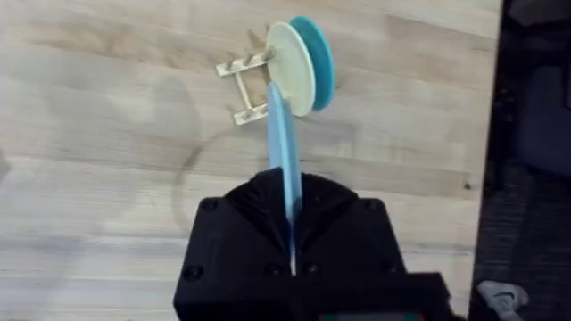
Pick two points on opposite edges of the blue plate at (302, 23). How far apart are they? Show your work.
True span ~ 10.2 cm
Opposite edges: (305, 17), (328, 104)
Span in the image = sqrt((328 - 305)**2 + (104 - 17)**2) = 90 px
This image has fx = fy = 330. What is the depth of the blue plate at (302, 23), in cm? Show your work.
Distance = focal length * true span / span in the image = 330 * 10.2 / 90 = 37.4 cm
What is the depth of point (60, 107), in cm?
39.9
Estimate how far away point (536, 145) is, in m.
1.046
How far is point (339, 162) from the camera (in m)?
0.489
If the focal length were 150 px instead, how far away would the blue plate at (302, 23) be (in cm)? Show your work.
Distance = focal length * true span / span in the image = 150 * 10.2 / 90 = 17.0 cm
